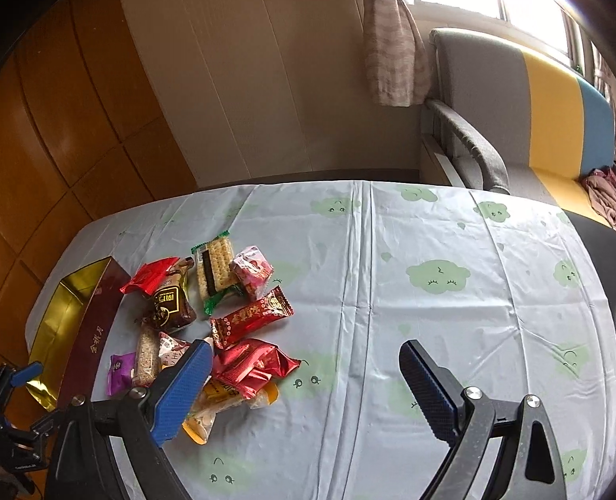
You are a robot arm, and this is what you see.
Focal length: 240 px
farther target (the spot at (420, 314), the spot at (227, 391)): the spot at (420, 314)
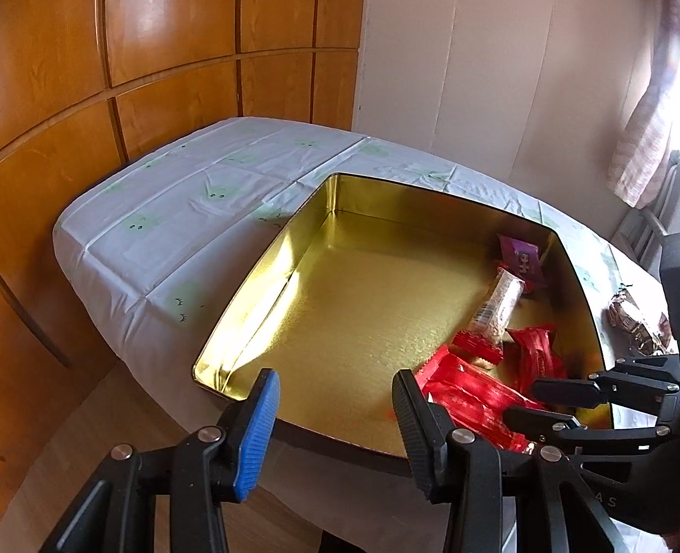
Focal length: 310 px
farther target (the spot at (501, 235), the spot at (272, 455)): the spot at (501, 235)
